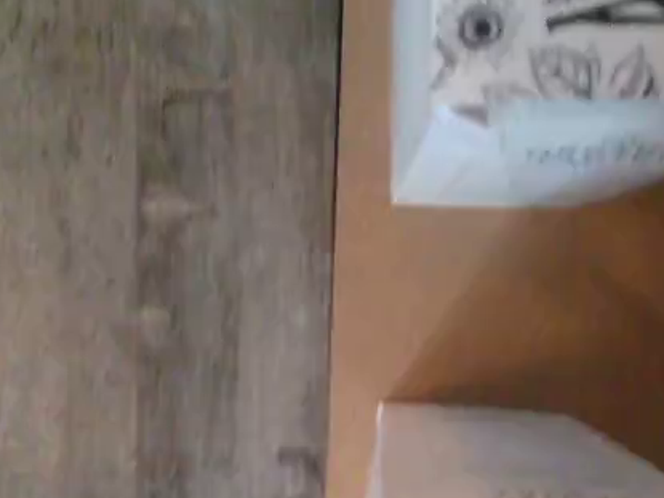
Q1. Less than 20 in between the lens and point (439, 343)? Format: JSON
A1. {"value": true}

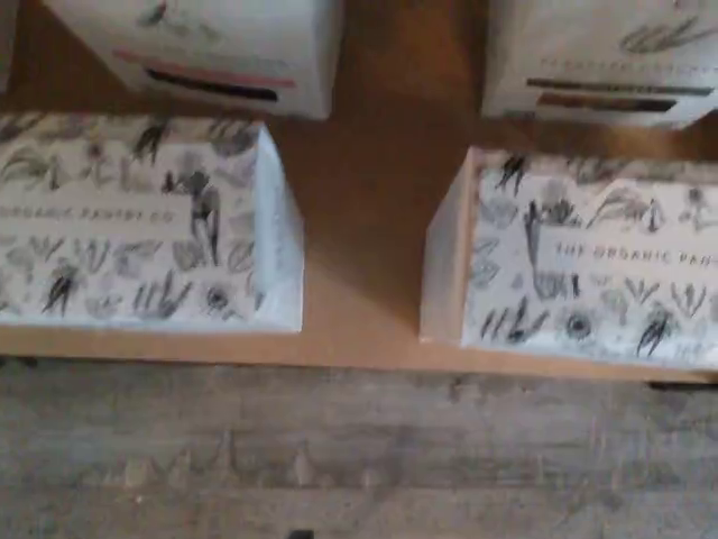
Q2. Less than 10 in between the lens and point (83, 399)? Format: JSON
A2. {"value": false}

